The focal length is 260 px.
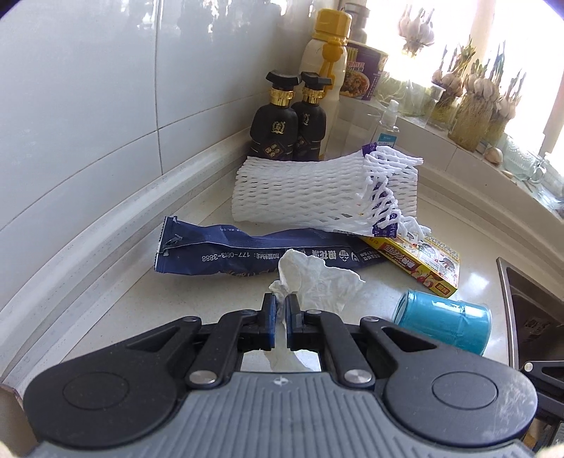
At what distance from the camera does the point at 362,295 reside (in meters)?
0.228

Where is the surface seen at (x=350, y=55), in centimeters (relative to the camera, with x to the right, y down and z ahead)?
(9.4, -28.2, 31.9)

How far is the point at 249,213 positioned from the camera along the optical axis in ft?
0.822

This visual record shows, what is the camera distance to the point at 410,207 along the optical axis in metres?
0.239

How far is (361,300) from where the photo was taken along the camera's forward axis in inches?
8.80

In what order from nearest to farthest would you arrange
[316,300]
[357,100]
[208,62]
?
1. [316,300]
2. [208,62]
3. [357,100]

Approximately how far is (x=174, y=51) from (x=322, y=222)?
0.653 feet

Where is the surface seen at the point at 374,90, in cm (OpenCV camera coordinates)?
(14.7, -25.2, 37.5)

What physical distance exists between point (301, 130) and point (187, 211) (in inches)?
6.72

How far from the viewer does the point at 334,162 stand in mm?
241

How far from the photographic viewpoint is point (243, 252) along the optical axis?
193 mm

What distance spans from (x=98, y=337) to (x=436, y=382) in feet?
0.737

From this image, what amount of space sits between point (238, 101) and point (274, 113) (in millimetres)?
46

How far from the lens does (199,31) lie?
0.151m

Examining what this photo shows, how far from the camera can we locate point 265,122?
0.262m

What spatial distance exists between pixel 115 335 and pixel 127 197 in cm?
11.5

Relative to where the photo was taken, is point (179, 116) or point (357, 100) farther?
point (357, 100)

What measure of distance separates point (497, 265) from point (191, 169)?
45.1 centimetres

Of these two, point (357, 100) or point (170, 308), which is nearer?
point (170, 308)

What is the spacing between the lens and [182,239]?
7.21 inches

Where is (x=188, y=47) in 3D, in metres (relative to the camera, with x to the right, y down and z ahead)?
(-0.086, -0.154, 0.152)

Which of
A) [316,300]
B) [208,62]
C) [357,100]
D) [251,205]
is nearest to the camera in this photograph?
[316,300]
